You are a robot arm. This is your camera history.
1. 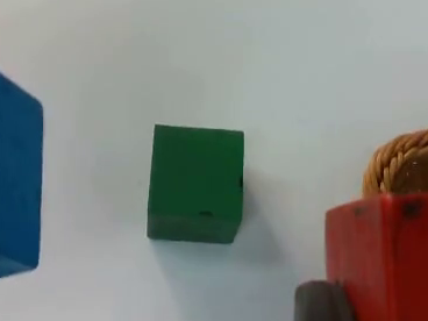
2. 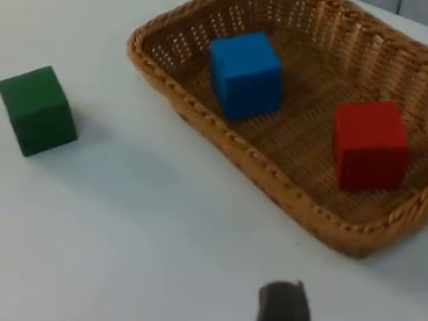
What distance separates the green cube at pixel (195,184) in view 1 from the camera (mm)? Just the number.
362

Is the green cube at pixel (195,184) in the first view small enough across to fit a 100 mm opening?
yep

